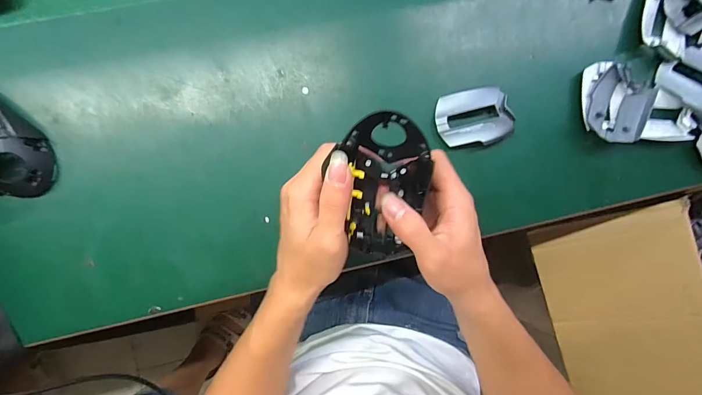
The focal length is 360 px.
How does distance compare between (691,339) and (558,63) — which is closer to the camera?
(558,63)

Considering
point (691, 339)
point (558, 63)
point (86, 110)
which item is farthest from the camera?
point (691, 339)

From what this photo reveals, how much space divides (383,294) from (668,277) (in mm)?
350

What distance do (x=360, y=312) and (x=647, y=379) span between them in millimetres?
393

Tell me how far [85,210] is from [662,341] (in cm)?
68.6

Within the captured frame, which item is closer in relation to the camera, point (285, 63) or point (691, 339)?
point (285, 63)

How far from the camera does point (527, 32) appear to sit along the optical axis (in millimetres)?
380

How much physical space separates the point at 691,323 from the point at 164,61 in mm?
672

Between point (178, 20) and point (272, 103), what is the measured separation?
0.395ft

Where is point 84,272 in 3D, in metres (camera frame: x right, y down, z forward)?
(-0.257, 0.072, 0.345)

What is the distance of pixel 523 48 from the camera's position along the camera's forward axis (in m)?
0.38

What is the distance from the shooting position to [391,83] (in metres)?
0.36

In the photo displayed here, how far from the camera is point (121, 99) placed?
1.128 ft

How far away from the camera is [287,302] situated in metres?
0.28

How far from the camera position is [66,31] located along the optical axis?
343 mm

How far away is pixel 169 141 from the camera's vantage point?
349mm

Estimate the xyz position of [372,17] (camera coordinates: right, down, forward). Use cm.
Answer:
(2.2, -18.0, 35.8)

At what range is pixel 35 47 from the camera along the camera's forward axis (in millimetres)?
339

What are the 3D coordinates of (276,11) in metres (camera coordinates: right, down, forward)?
(-0.074, -0.186, 0.357)

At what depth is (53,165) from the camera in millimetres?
340

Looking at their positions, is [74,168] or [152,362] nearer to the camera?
[74,168]

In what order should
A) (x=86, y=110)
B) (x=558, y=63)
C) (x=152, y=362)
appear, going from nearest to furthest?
1. (x=86, y=110)
2. (x=558, y=63)
3. (x=152, y=362)

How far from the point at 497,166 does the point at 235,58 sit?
0.29 m
